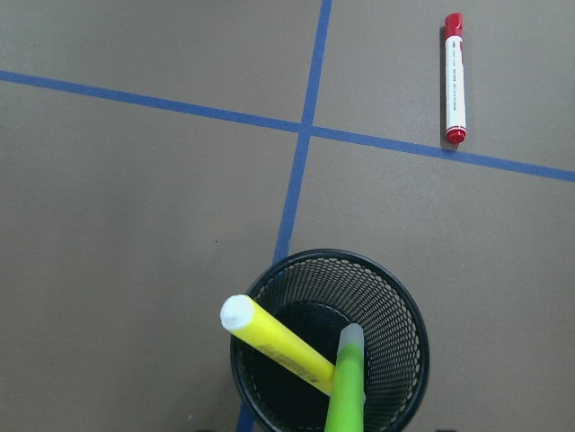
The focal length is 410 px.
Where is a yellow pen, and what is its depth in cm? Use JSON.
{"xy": [246, 319], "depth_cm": 17.0}
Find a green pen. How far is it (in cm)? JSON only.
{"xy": [346, 400], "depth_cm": 18.0}
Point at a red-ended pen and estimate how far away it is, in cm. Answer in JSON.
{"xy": [455, 132], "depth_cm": 34.5}
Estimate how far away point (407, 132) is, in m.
0.357
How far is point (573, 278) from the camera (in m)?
0.311
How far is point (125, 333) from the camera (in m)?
0.277
